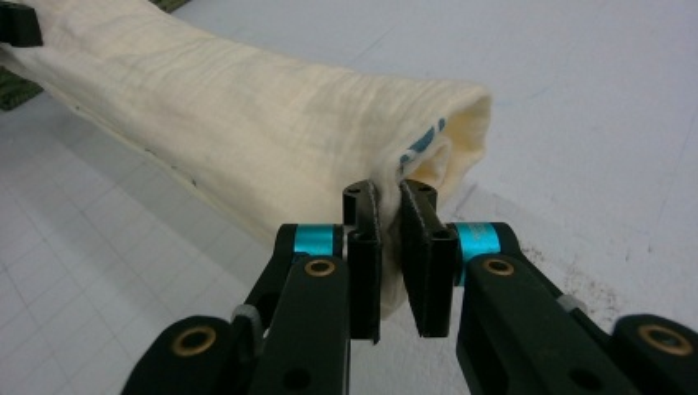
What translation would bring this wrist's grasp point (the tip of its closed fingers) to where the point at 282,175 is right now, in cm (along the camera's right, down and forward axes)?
(-3.2, -1.6, 1.3)

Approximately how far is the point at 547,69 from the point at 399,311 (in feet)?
0.617

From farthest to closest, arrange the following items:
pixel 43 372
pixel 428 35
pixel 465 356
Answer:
pixel 428 35
pixel 43 372
pixel 465 356

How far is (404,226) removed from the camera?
96 mm

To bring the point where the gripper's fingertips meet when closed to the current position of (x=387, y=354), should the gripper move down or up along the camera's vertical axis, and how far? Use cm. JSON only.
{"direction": "down", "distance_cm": 5.5}

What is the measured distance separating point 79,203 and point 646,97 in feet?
1.162

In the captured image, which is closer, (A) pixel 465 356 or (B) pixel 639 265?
(A) pixel 465 356

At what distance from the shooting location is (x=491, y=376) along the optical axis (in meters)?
0.060

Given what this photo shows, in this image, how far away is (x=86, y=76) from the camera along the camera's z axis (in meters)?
0.189

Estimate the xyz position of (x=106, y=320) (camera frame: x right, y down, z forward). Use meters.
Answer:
(-0.121, 0.061, 0.177)

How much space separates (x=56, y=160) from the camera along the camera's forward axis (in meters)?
0.269

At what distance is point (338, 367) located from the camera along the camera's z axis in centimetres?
4.7

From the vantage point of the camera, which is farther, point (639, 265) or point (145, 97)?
point (145, 97)

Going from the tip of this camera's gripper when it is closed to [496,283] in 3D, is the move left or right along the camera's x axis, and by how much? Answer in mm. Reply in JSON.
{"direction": "right", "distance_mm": 17}

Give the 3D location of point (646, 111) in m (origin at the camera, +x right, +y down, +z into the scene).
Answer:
(0.165, -0.048, 0.196)

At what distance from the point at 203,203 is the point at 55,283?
9.0cm

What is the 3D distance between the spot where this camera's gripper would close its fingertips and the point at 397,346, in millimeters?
62

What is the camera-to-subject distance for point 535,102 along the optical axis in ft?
0.706

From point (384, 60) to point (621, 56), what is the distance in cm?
15.5

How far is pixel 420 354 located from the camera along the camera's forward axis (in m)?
0.141

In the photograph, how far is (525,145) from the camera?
0.196 meters

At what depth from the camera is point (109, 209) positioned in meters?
0.225

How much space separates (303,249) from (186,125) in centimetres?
11.2

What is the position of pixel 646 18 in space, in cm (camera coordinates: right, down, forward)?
(20.6, -12.4, 24.6)

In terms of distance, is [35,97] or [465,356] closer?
[465,356]

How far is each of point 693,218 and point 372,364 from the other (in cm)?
15.3

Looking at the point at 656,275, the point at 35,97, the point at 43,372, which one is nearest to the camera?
the point at 656,275
